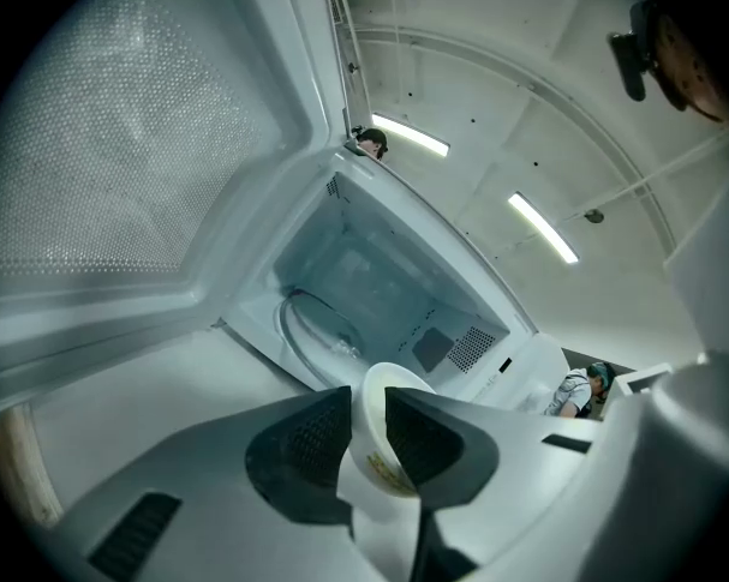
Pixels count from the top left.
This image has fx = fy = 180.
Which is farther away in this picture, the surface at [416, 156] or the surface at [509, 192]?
The surface at [416, 156].

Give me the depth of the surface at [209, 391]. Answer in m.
0.116 metres.

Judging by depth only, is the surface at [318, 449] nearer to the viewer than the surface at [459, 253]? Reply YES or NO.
YES.

